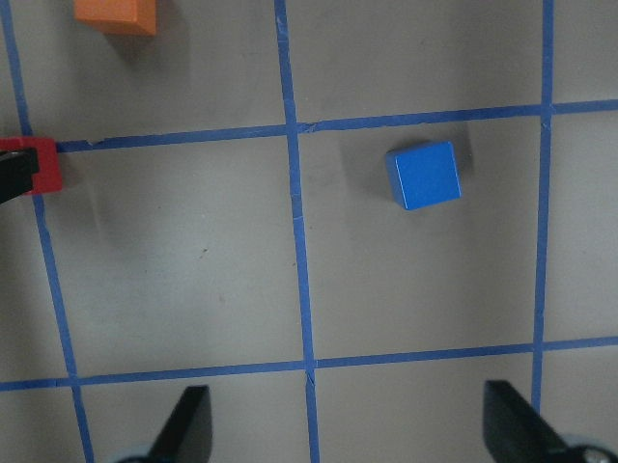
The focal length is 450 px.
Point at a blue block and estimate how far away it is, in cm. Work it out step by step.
Pixel: (422, 176)
Opposite edges: (416, 145), (431, 205)
Span in pixels = √((431 - 416)² + (205 - 145)²) = 62 px
Real span ≈ 5.2 cm
Distance from the camera = focal length · real span / span in pixels = 450 · 5.2 / 62 = 37.7 cm
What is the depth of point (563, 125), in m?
0.42
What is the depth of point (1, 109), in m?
0.41
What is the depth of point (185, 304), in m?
0.45
